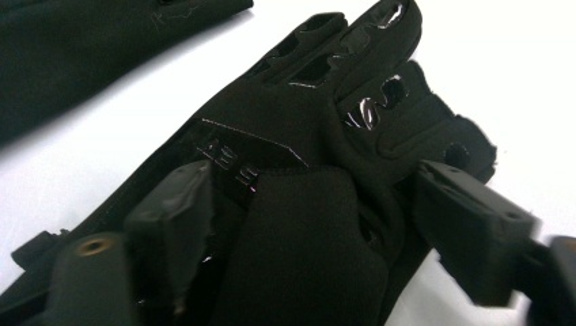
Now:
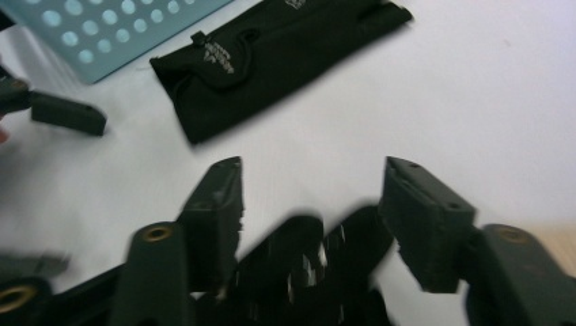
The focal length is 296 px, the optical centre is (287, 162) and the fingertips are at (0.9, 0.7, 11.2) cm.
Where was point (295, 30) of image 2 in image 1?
[48, 13]
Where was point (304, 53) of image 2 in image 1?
[61, 56]
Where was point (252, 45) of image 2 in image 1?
out of view
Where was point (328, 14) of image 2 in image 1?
out of view
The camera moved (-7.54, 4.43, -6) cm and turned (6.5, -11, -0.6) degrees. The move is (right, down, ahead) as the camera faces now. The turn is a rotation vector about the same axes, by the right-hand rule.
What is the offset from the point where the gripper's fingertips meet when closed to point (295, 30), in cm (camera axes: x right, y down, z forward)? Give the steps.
Match in image 1: (48, 13)
Lens distortion: small
Corrected for the turn = (48, 13) rotated by (-6.5, 11, 0.6) degrees = (139, 66)
Shift in x = 139 - 295 = -156 px
Pixels from centre = 139 - 287 = -148 px
Depth = (focal length · move right - pixels from centre · move ahead) / shift = (296 · (-7.54) - (-148) · (-6)) / (-156) = (-2231.84 - 888) / (-156) = -3119.84 / (-156) = 20.0 cm
Right of the camera = (x - centre x) · depth / focal length = (295 - 287) · 20.0 / 296 = 0.5 cm
Down from the camera = (y - centre y) · depth / focal length = (30 - 162) · 20.0 / 296 = -8.9 cm
Offset = (right, down, depth) - fingertips = (0.5, -8.9, 20.0) - (0.9, 0.7, 11.2) = (-0.4, -9.6, 8.8) cm
Between the fingers? no
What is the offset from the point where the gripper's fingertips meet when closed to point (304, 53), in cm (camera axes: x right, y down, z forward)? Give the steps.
Match in image 1: (61, 56)
Lens distortion: small
Corrected for the turn = (61, 56) rotated by (-6.5, 11, 0.6) degrees = (146, 100)
Shift in x = 146 - 304 = -158 px
Pixels from centre = 146 - 287 = -141 px
Depth = (focal length · move right - pixels from centre · move ahead) / shift = (296 · (-7.54) - (-141) · (-6)) / (-158) = (-2231.84 - 846) / (-158) = -3077.84 / (-158) = 19.5 cm
Right of the camera = (x - centre x) · depth / focal length = (304 - 287) · 19.5 / 296 = 1.1 cm
Down from the camera = (y - centre y) · depth / focal length = (53 - 162) · 19.5 / 296 = -7.2 cm
Offset = (right, down, depth) - fingertips = (1.1, -7.2, 19.5) - (0.9, 0.7, 11.2) = (0.2, -7.9, 8.3) cm
Between the fingers? no
